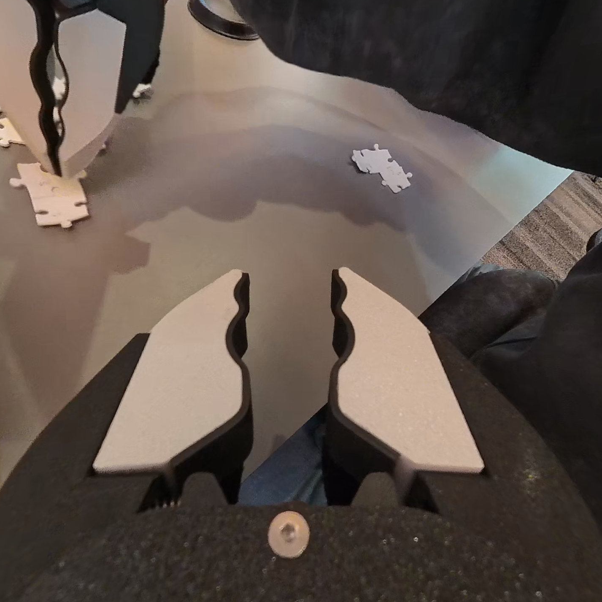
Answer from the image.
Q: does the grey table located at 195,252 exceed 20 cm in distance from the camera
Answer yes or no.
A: Yes
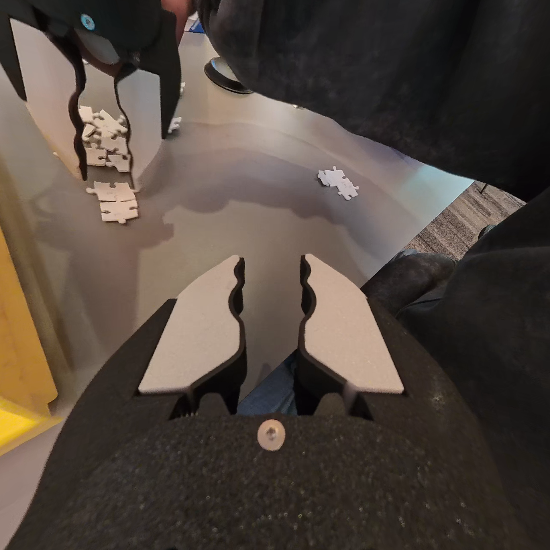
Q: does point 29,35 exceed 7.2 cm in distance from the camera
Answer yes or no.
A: Yes
